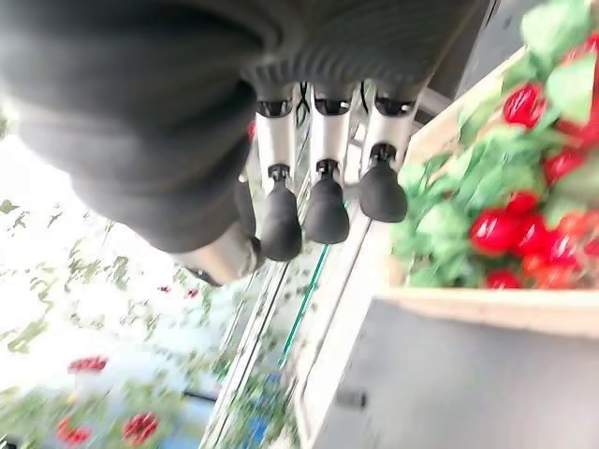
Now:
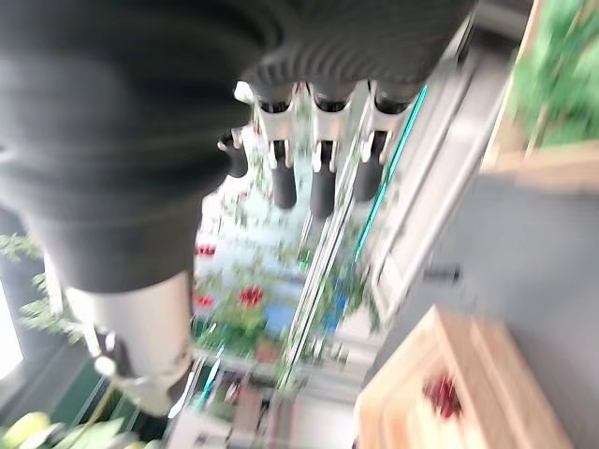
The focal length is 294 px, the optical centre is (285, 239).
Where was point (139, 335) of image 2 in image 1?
moved
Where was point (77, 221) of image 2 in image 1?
moved
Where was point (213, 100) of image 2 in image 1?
on the gripper
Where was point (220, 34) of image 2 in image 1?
on the gripper
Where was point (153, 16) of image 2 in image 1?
on the gripper
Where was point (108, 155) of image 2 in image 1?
on the gripper
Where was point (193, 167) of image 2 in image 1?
on the gripper
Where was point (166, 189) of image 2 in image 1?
on the gripper
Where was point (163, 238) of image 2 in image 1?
on the gripper
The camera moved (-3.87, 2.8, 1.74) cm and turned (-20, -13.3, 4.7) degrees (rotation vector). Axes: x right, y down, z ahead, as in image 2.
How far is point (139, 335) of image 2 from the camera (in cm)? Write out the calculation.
Match in image 1: it moved, so can't triangulate
Depth: about 8.7 cm
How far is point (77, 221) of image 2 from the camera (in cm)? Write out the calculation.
Match in image 1: it moved, so can't triangulate
Depth: about 6.0 cm
